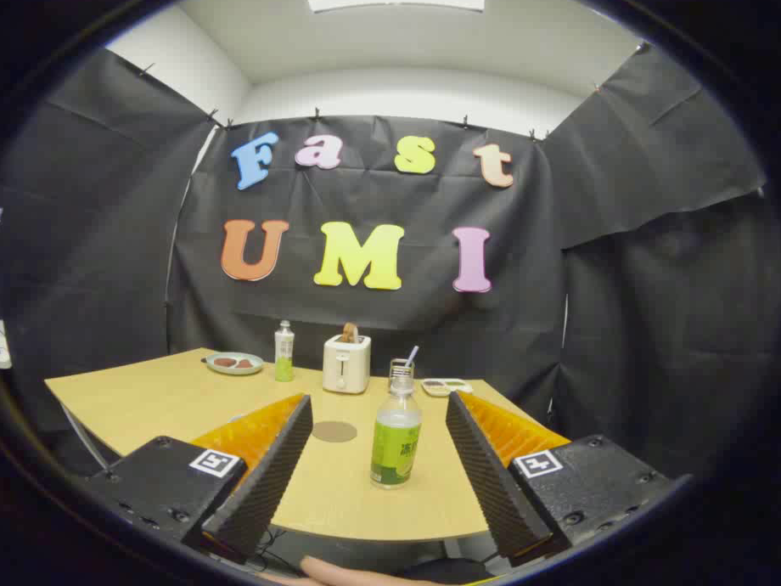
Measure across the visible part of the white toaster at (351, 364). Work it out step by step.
True size ≈ 12.9 cm
Edge pixels: (323, 363), (369, 365)
Size in pixels = √((369 − 323)² + (365 − 363)²) = 46 px
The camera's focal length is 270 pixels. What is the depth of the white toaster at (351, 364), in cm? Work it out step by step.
Depth = focal length × true size ÷ size in pixels = 270 × 12.9 ÷ 46 = 75.7 cm
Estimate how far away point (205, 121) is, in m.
0.989
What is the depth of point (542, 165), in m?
1.082
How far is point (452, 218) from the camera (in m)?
1.095
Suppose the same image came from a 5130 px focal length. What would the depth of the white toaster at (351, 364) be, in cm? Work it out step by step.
Depth = focal length × true size ÷ size in pixels = 5130 × 12.9 ÷ 46 = 1438.6 cm
